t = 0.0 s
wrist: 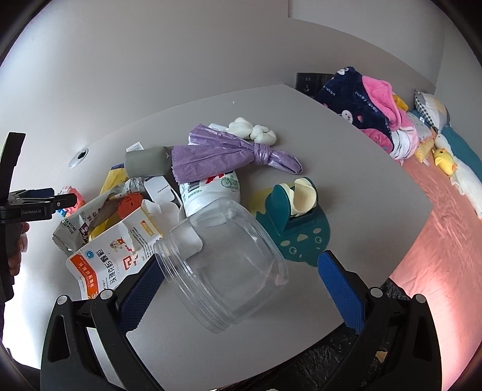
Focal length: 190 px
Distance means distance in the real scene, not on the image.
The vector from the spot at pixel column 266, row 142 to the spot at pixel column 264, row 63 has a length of 0.309 m.
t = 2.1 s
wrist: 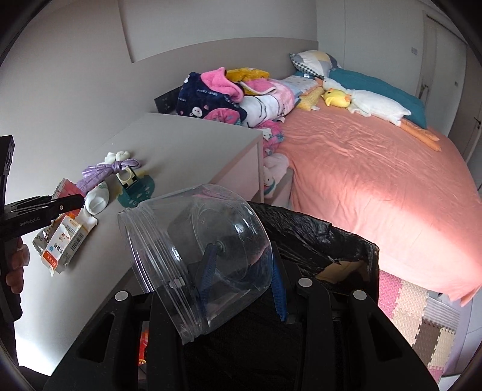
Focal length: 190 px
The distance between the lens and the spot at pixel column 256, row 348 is 0.339 m.
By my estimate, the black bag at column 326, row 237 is 0.335 m from the camera.
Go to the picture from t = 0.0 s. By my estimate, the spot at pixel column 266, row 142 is 0.258 m from the camera.
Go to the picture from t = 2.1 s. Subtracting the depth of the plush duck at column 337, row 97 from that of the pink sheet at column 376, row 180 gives -0.396 m.
